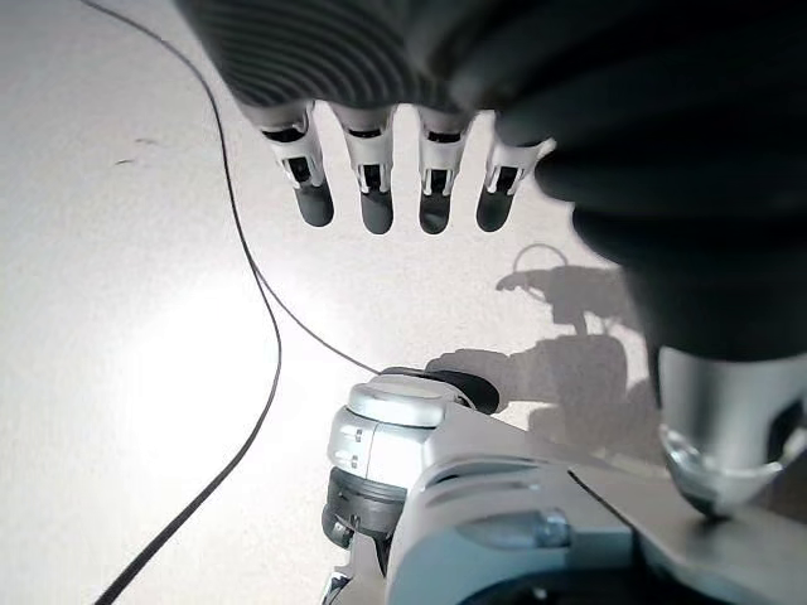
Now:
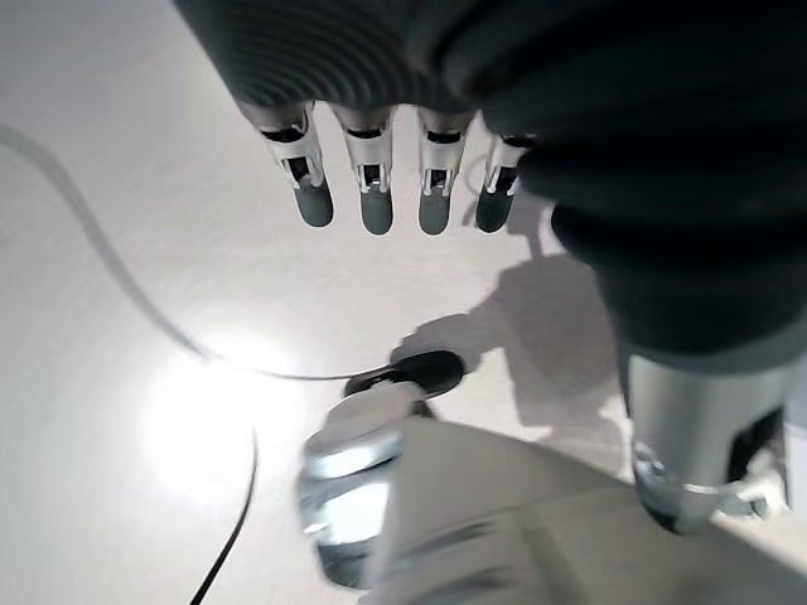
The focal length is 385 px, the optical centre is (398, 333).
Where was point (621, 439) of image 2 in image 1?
hidden
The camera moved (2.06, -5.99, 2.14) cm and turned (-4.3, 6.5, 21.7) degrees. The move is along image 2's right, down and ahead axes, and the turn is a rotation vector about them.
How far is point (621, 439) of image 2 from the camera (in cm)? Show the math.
In image 1: hidden, so can't triangulate
Estimated depth ≈ 70.2 cm
